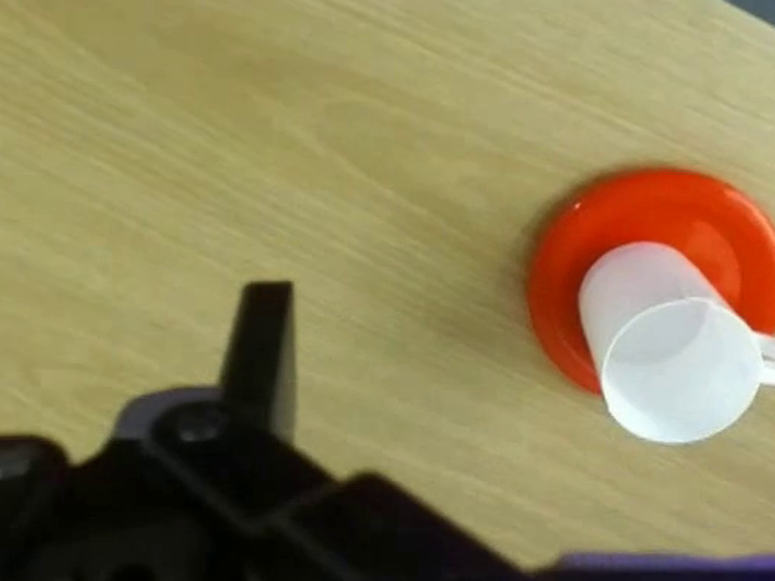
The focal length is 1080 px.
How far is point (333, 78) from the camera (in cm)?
53.4
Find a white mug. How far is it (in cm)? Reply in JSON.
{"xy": [684, 361], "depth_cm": 48.9}
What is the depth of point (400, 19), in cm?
52.5
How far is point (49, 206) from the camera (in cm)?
55.6
